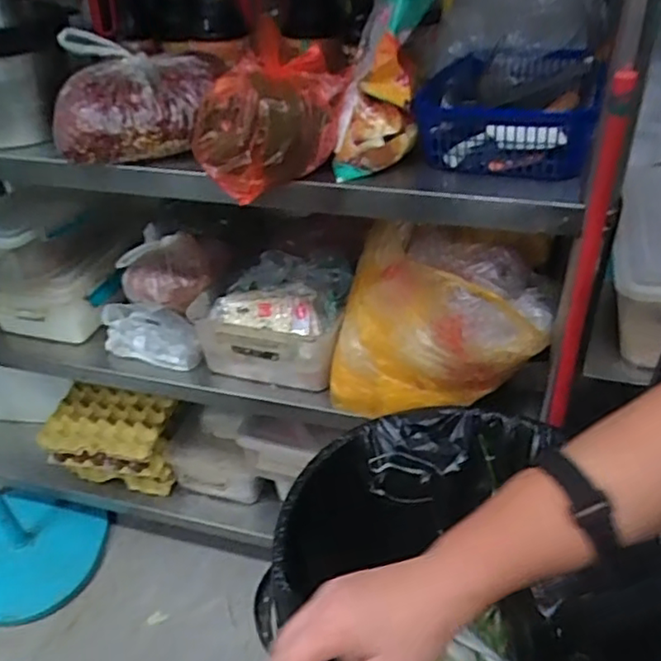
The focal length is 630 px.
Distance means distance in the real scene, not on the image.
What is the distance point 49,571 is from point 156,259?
950 millimetres

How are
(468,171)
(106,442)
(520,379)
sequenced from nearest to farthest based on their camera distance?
(468,171)
(520,379)
(106,442)

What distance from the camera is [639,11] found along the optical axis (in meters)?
0.66

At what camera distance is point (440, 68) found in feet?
3.41

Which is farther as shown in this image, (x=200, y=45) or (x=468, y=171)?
(x=200, y=45)

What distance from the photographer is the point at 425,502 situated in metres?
0.94

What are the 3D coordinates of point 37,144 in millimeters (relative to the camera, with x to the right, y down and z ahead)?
(-515, -327, 1103)

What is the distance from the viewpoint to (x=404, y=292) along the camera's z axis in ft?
3.35

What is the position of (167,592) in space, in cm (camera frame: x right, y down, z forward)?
(-41.4, 66.5, 159.2)

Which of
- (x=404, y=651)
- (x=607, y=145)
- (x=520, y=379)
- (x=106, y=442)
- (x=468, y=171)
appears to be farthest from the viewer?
(x=106, y=442)

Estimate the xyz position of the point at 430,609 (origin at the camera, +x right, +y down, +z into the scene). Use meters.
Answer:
(0.061, 0.168, 0.379)

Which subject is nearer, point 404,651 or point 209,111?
point 404,651

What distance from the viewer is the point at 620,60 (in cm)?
68.3

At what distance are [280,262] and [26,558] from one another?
1121 mm

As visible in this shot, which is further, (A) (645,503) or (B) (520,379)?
(B) (520,379)

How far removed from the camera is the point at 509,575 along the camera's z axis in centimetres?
38.9

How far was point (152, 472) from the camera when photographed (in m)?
1.54

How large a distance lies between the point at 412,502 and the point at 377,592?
22.31 inches

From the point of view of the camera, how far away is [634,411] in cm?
42.6

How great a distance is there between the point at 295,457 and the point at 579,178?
2.643 ft

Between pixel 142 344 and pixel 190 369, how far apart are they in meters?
0.12

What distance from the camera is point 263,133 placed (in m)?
0.83

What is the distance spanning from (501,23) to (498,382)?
0.57m
